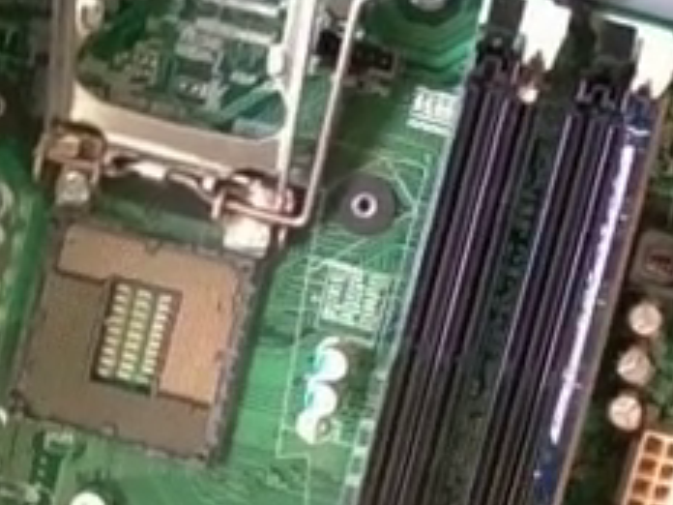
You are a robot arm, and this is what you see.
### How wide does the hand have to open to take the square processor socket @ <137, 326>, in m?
0.040 meters.

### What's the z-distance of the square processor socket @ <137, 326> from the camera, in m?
0.225 meters.

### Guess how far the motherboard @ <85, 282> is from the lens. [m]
0.222 meters.

